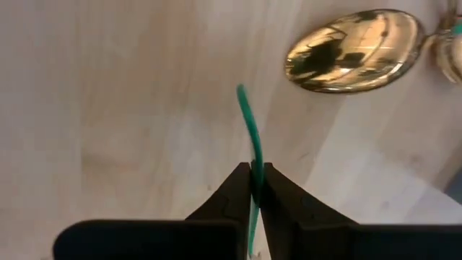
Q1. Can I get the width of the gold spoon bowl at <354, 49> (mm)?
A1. I'd put it at 43 millimeters.

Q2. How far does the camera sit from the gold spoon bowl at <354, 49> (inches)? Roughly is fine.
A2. About 5 inches.

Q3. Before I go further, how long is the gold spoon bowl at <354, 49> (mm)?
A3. I'd put the gold spoon bowl at <354, 49> at 79 millimeters.

